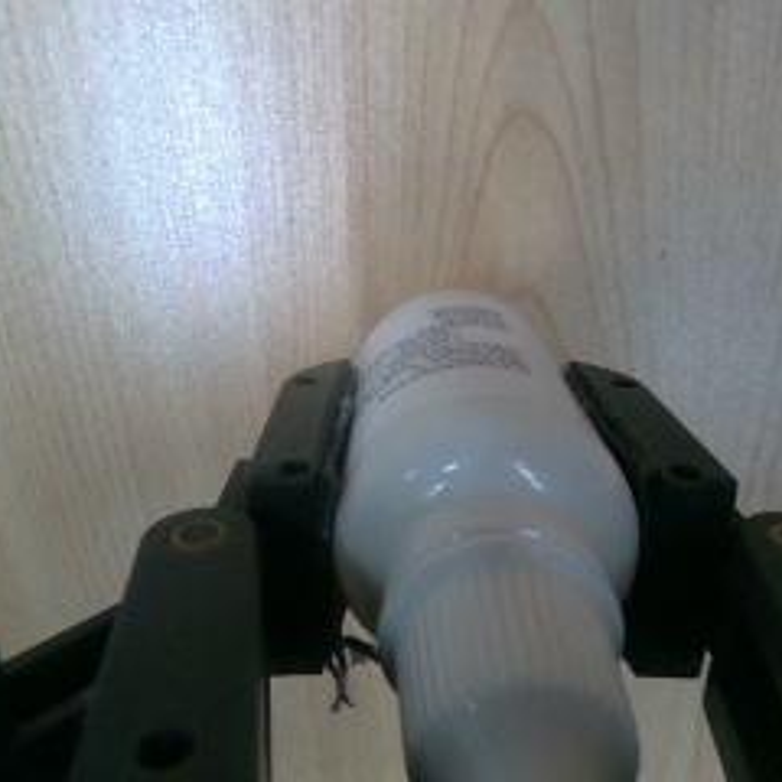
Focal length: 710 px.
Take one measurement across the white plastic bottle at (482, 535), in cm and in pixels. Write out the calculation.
Real size ≈ 3.1 cm
Opposite edges: (337, 535), (637, 535)
Size in the image = 637 − 337 = 300 px
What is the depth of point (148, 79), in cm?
11.1
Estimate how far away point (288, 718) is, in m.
0.168
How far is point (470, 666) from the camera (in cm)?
5.6
